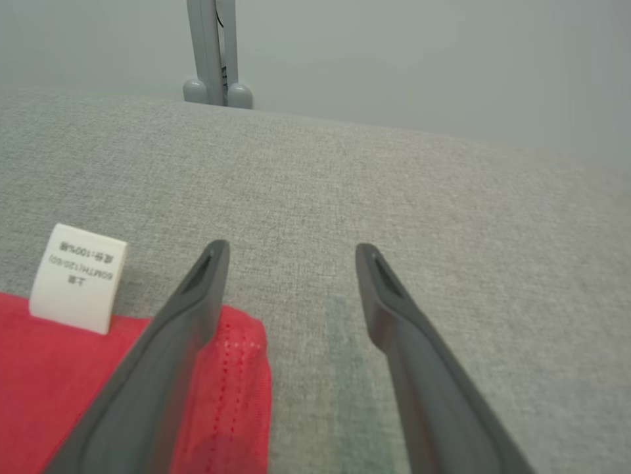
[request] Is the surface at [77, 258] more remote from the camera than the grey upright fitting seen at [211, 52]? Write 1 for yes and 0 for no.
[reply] 0
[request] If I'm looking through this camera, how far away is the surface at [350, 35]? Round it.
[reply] 17 in
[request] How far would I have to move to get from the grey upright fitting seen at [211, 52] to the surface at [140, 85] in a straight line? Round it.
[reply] 5 in
